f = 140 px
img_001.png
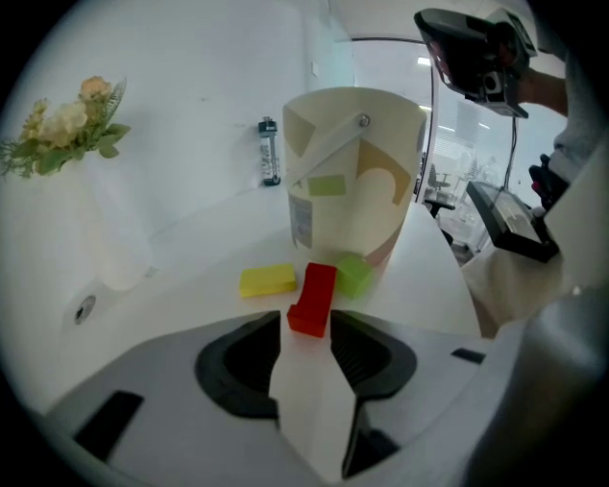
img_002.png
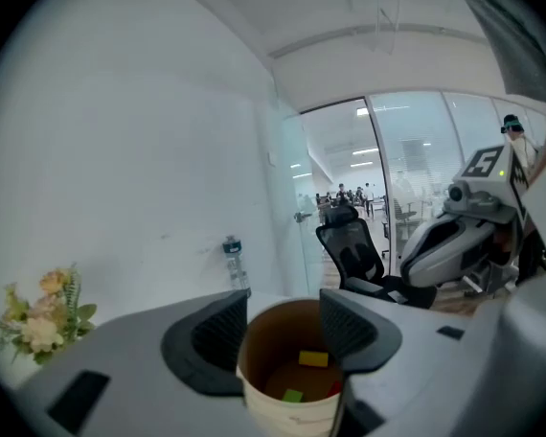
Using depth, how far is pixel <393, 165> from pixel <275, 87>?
156.1cm

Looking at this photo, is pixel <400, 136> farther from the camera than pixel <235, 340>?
Yes

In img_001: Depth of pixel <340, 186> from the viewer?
12.4cm

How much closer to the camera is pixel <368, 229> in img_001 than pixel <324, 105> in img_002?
140.0cm

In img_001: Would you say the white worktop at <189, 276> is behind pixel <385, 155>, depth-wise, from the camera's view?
Yes

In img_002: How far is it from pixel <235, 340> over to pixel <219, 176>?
58.6cm

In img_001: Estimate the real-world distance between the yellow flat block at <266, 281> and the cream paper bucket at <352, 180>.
13.0cm

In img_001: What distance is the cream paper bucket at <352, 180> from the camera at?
11.7cm

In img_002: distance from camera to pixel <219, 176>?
56.9cm

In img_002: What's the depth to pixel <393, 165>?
130.6cm

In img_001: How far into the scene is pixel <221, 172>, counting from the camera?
38.4cm

